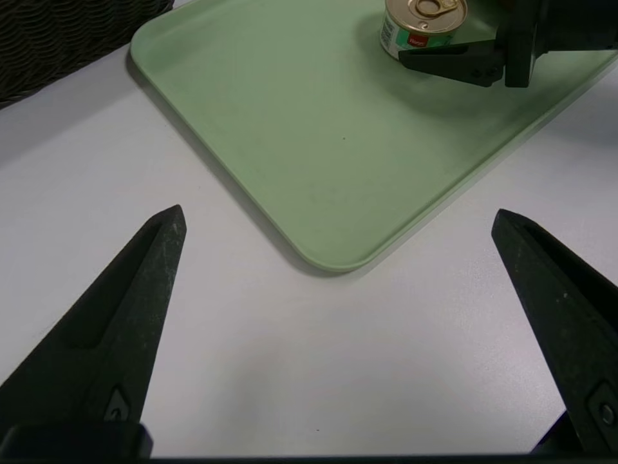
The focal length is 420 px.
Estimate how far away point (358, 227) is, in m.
0.29
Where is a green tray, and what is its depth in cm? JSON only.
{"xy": [350, 137], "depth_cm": 31.8}
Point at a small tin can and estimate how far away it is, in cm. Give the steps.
Location: (421, 21)
Edge pixels: (382, 29), (456, 29)
Size in pixels = 456 − 382 = 74 px
Actual size ≈ 5.8 cm
Depth = focal length × actual size / size in pixels = 420 × 5.8 / 74 = 32.9 cm
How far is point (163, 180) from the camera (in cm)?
30.0
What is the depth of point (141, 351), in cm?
8.7
